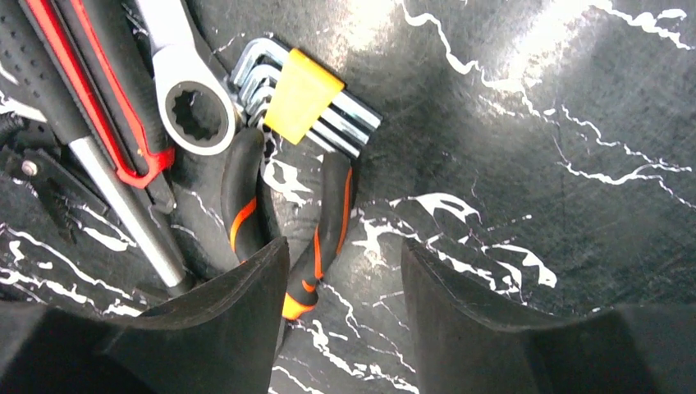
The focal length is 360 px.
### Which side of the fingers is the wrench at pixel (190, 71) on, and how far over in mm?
Best guess: 60mm left.

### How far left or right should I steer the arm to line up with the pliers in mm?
46mm left to line up with the pliers.

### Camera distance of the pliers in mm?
Its depth is about 162mm.

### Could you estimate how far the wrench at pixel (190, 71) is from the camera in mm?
139mm from the camera.

